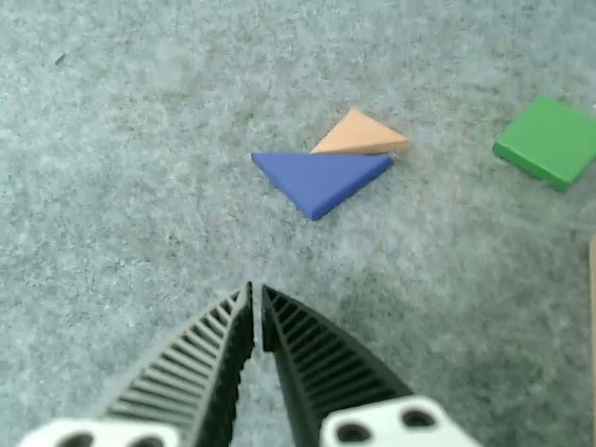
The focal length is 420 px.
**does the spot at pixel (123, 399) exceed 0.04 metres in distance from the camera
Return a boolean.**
true

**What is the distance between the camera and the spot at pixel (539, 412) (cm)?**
That's 15 centimetres.

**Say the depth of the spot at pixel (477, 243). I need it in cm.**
The depth is 18 centimetres.

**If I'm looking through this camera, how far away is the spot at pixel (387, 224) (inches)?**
Close to 7 inches.

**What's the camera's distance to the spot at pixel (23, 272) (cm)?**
Roughly 21 centimetres from the viewpoint.

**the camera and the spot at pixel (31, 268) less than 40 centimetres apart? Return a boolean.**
true

